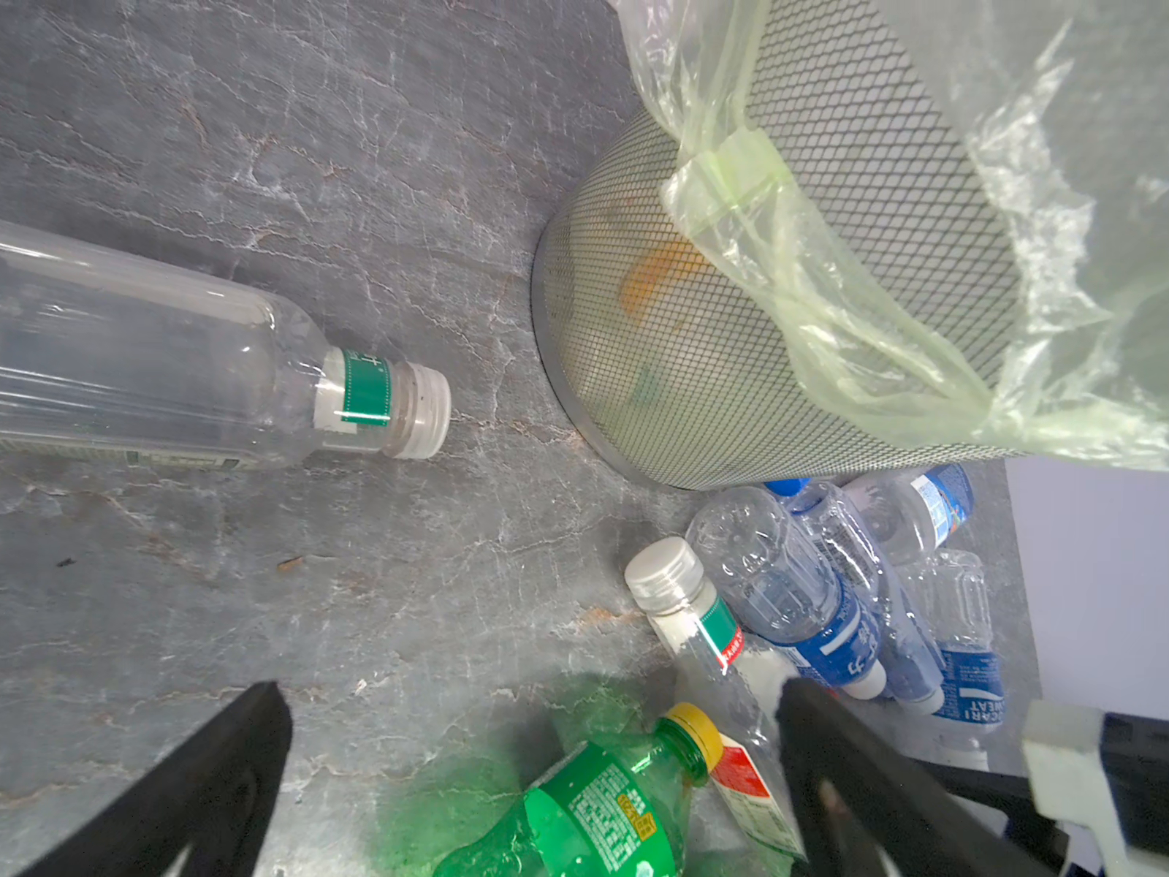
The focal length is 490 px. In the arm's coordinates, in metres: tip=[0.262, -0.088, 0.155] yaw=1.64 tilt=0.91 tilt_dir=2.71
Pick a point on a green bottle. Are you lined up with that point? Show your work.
Green bottle: pixel (598, 820)
Going straight down, the gripper lands at: (340, 653)
Error right in the image ≈ 0.094 m
Error up in the image ≈ -0.060 m
Image right, in the arm's axes = (cos(yaw), sin(yaw)) = (cos(1.64), sin(1.64)) = (-0.069, 0.998)
Image up, in the arm's axes = (-sin(yaw), cos(yaw)) = (-0.998, -0.069)
Move = error right × image right + error up × image up = 0.094 × (-0.069, 0.998) + (-0.060) × (-0.998, -0.069) = (0.053, 0.098) m
Target = tip + move = (0.262, -0.088) + (0.053, 0.098) = (0.315, 0.010) m
Length of the move = √(0.053² + 0.098²) = 0.111 m
Lined up (within 0.02 m)? 0.111 ≥ 0.02, so no
